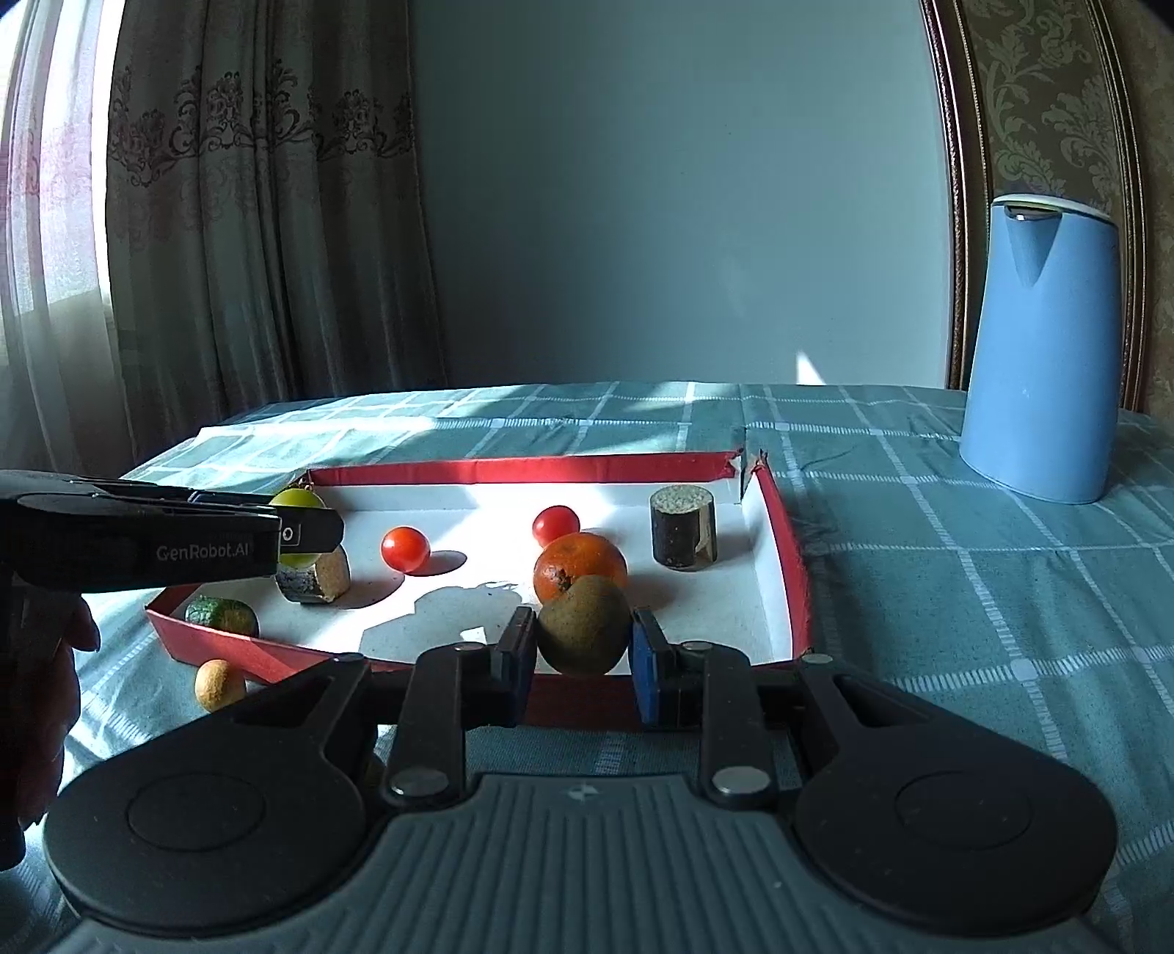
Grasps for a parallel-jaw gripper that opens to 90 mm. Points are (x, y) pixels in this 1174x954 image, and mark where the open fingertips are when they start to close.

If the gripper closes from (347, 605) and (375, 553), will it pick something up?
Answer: No

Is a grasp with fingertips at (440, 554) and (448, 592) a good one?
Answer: No

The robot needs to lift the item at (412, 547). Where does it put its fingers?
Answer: [[398, 583], [434, 544]]

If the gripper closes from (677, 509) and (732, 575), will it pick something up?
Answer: Yes

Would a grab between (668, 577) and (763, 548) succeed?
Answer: No

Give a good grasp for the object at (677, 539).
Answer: [[632, 542], [734, 542]]

